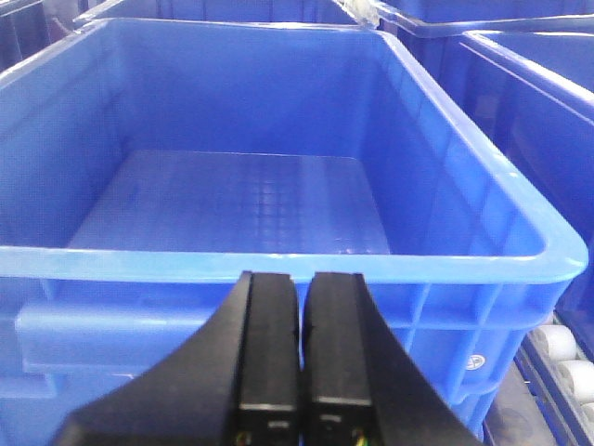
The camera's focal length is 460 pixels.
How far does the point at (x=554, y=323) lie from the point of view of this shot? Give it in centimetres. A rough figure will do. Don't use digits. forty centimetres
Using depth, how far is the point at (x=554, y=323) from the point at (x=323, y=387)? Give it in centimetres. A rough figure will do. Don't use digits. forty centimetres
Is the distance from the camera to the point at (x=112, y=408) greater than the distance to the point at (x=225, y=107)? no
Could you estimate how far the point at (x=367, y=113) is from the camera? Give it in centimetres. A rough figure will do. Don't use digits. fifty-five centimetres
Where along the depth axis is the point at (x=323, y=387), counting from the camera? Give it in centimetres. A rough figure will do. Don't use digits. eight centimetres
